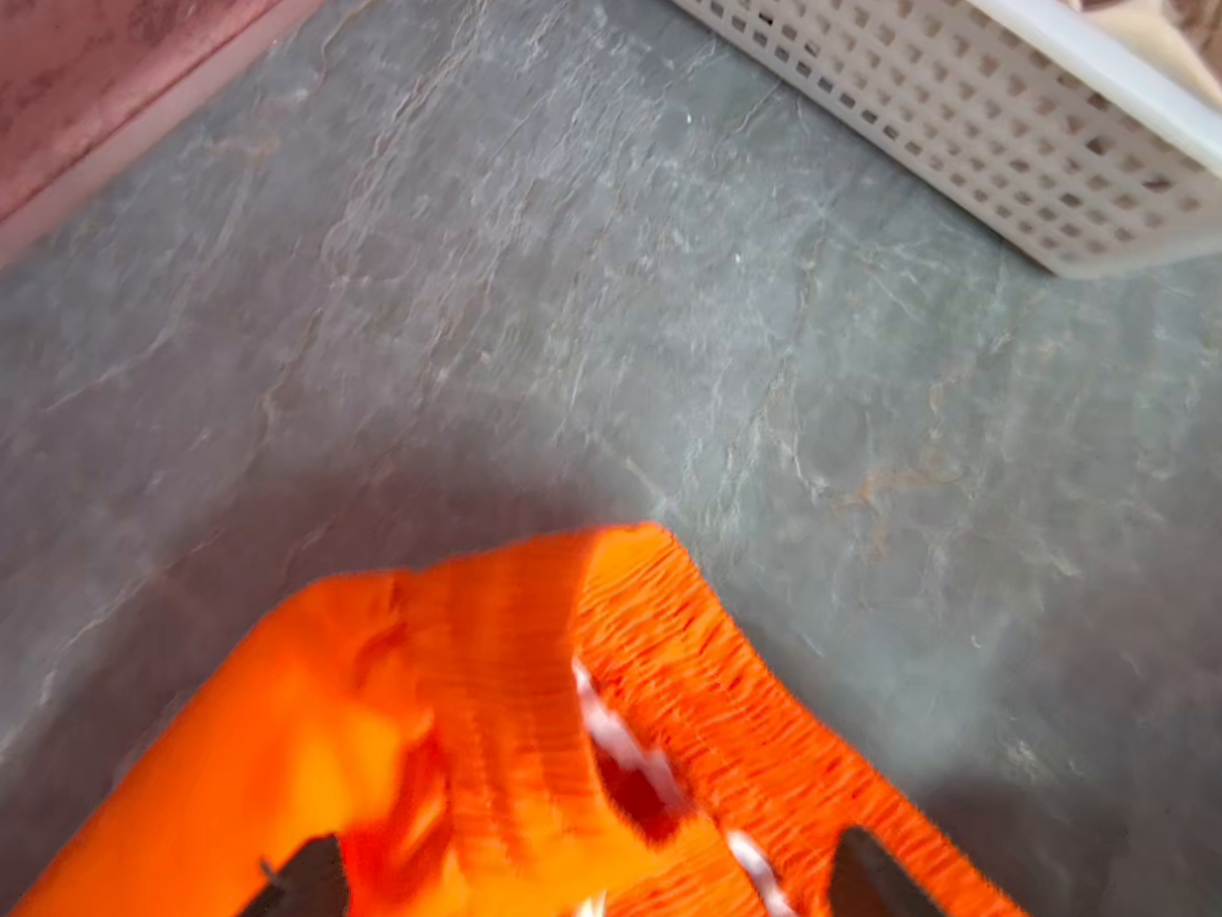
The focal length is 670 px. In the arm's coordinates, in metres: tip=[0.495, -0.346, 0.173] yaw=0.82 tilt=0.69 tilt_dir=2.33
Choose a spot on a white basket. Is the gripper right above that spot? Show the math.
White basket: pixel (1012, 105)
Where the gripper would land: (566, 785)
Error right in the image ≈ 0.142 m
Error up in the image ≈ 0.186 m
Image right, in the arm's axes = (cos(yaw), sin(yaw)) = (cos(0.82), sin(0.82)) = (0.682, 0.731)
Image up, in the arm's axes = (-sin(yaw), cos(yaw)) = (-0.731, 0.682)
Move = error right * image right + error up * image up = 0.142 * (0.682, 0.731) + 0.186 * (-0.731, 0.682) = (-0.039, 0.231) m
New position = tip + move = (0.495, -0.346) + (-0.039, 0.231) = (0.456, -0.115) m
Distance to move = sqrt((-0.039)^2 + 0.231^2) = 0.234 m
Lined up (within 0.02 m)? 0.234 >= 0.02, so no
